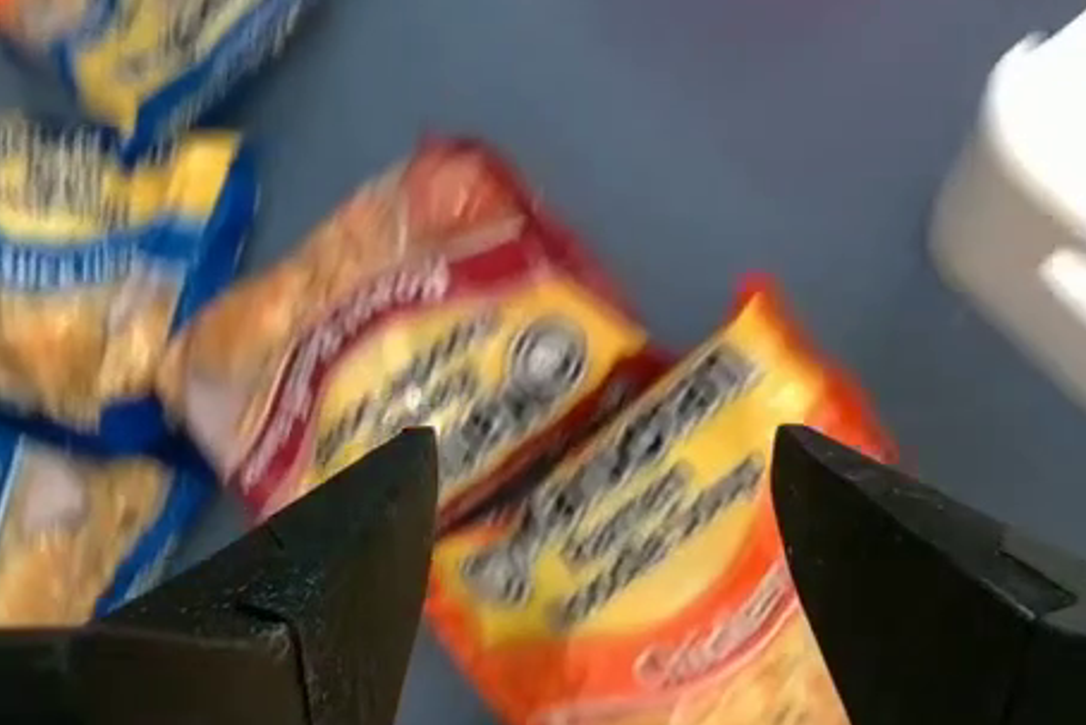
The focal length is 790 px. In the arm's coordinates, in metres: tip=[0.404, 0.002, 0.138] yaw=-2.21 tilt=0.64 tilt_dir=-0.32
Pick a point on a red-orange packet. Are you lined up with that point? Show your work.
Red-orange packet: at (398, 376)
Spot straight below the gripper: (680, 496)
Offset right in the image ≈ -0.079 m
Offset up in the image ≈ 0.034 m
Image right, in the arm's axes = (cos(yaw), sin(yaw)) = (cos(-2.21), sin(-2.21)) = (-0.597, -0.803)
Image up, in the arm's axes = (-sin(yaw), cos(yaw)) = (0.803, -0.597)
Move = offset right · image right + offset up · image up = -0.079 · (-0.597, -0.803) + 0.034 · (0.803, -0.597) = (0.074, 0.043) m
Target = tip + move = (0.404, 0.002) + (0.074, 0.043) = (0.478, 0.045) m
Distance to move = √(0.074² + 0.043²) = 0.086 m
Lined up (within 0.02 m)? 0.086 ≥ 0.02, so no
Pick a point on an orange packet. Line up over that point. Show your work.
Orange packet: at (711, 556)
Spot straight below the gripper: (680, 496)
Offset right in the image ≈ 0.007 m
Offset up in the image ≈ -0.015 m
Image right, in the arm's axes = (cos(yaw), sin(yaw)) = (cos(-2.21), sin(-2.21)) = (-0.597, -0.803)
Image up, in the arm's axes = (-sin(yaw), cos(yaw)) = (0.803, -0.597)
Move = offset right · image right + offset up · image up = 0.007 · (-0.597, -0.803) + (-0.015) · (0.803, -0.597) = (-0.016, 0.003) m
Target = tip + move = (0.404, 0.002) + (-0.016, 0.003) = (0.388, 0.005) m
Distance to move = √((-0.016)² + 0.003²) = 0.016 m
Already lined up (within 0.02 m)? 0.016 < 0.02, so yes
